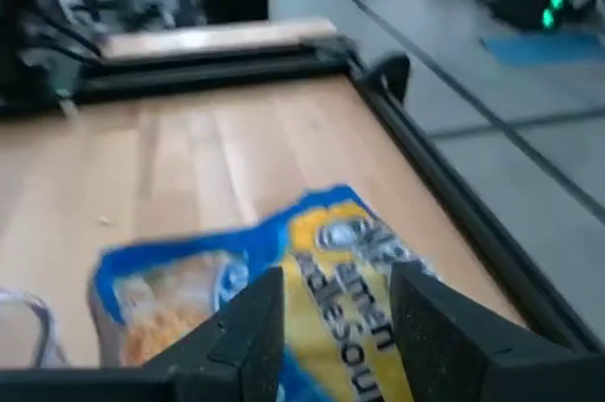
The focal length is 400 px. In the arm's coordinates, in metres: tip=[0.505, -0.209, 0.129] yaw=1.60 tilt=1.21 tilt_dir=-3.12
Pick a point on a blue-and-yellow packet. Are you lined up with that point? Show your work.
Blue-and-yellow packet: at (311, 282)
Going straight down, the gripper lands at: (329, 337)
Error right in the picture ≈ -0.005 m
Error up in the picture ≈ 0.021 m
Picture right, in the arm's axes = (cos(yaw), sin(yaw)) = (cos(1.60), sin(1.60)) = (-0.029, 1.000)
Picture up, in the arm's axes = (-sin(yaw), cos(yaw)) = (-1.000, -0.029)
Move = error right * picture right + error up * picture up = -0.005 * (-0.029, 1.000) + 0.021 * (-1.000, -0.029) = (-0.021, -0.006) m
New position = tip + move = (0.505, -0.209) + (-0.021, -0.006) = (0.484, -0.215) m
Distance to move = sqrt((-0.021)^2 + (-0.006)^2) = 0.022 m
Lined up (within 0.02 m)? 0.022 >= 0.02, so no
